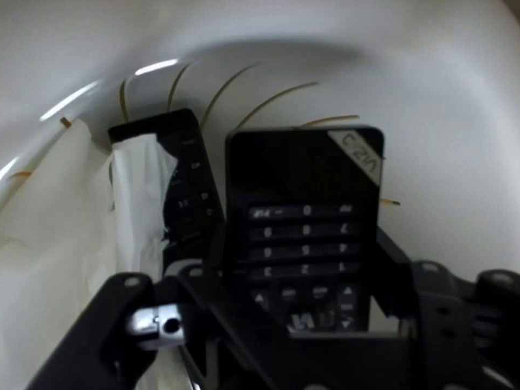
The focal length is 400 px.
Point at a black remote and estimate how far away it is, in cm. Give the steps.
Location: (303, 172)
Opposite edges: (228, 229), (375, 232)
Apparent span = √((375 − 228)² + (232 − 229)²) = 147 px
Physical span ≈ 5.3 cm
Depth = focal length × physical span / apparent span = 400 × 5.3 / 147 = 14.4 cm
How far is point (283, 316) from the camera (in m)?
0.149
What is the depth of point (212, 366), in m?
0.109
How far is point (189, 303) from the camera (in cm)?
11.6
